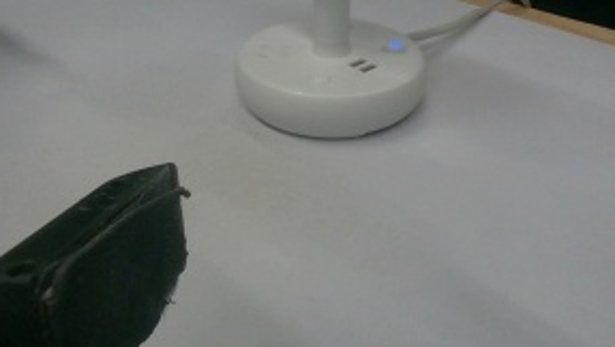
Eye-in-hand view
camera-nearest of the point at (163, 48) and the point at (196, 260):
The point at (196, 260)
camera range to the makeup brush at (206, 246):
Not in this picture
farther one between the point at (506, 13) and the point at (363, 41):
The point at (506, 13)
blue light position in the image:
(395, 46)
